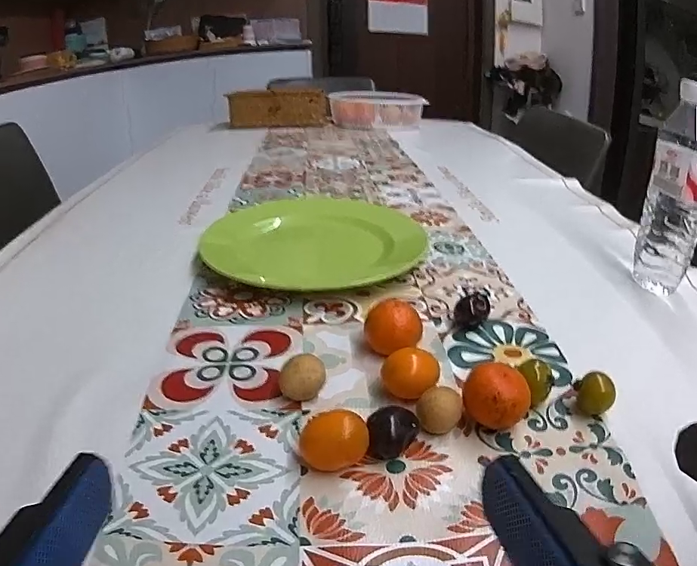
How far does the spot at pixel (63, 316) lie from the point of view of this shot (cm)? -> 34.6 cm
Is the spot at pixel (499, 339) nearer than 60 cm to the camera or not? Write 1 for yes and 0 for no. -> 1
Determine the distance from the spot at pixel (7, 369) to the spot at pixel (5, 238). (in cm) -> 86.5 cm
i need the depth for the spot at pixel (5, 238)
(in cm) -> 90.4 cm
